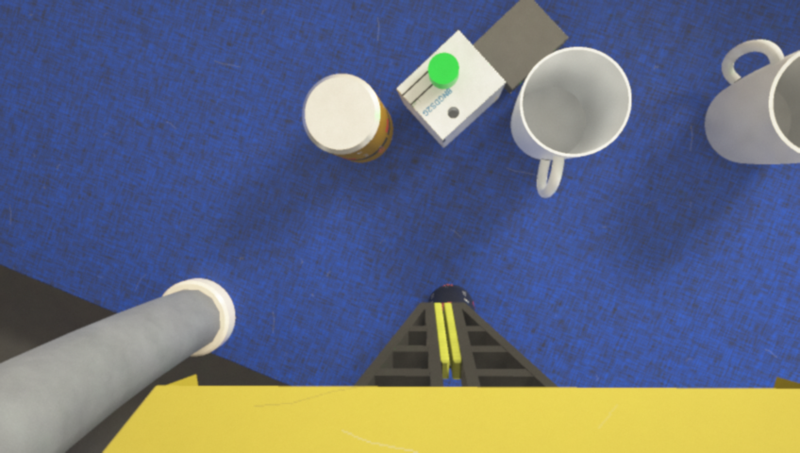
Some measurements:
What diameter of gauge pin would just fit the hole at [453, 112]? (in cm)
1.2
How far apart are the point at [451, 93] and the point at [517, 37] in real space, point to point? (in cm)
11.1
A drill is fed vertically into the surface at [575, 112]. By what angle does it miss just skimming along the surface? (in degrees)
90
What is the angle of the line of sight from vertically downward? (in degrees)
7
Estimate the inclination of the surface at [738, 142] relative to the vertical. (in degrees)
3
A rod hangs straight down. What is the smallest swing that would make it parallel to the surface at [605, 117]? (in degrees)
3
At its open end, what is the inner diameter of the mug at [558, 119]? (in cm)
8.9
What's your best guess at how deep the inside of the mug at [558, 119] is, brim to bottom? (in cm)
11.1
